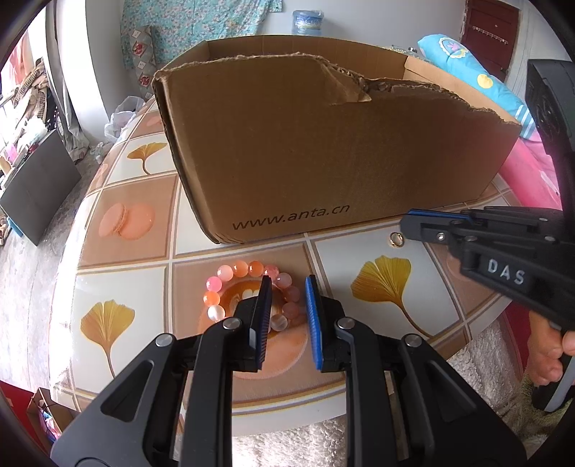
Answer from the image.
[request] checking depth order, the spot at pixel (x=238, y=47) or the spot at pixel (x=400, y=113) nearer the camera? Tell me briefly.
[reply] Should be the spot at pixel (x=400, y=113).
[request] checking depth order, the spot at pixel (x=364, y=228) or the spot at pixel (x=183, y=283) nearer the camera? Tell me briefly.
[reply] Should be the spot at pixel (x=183, y=283).
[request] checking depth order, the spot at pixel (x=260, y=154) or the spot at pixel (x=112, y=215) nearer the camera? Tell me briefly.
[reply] Should be the spot at pixel (x=260, y=154).
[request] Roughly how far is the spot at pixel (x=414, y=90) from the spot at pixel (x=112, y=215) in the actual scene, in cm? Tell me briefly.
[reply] I get 23 centimeters.
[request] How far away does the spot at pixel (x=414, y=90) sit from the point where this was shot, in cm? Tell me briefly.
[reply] Its depth is about 7 centimeters.
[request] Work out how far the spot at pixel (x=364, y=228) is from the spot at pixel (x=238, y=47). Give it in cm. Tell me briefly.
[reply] It comes to 25 centimeters.
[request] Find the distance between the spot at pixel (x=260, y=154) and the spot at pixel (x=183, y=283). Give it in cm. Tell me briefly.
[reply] Somewhere around 9 centimeters.
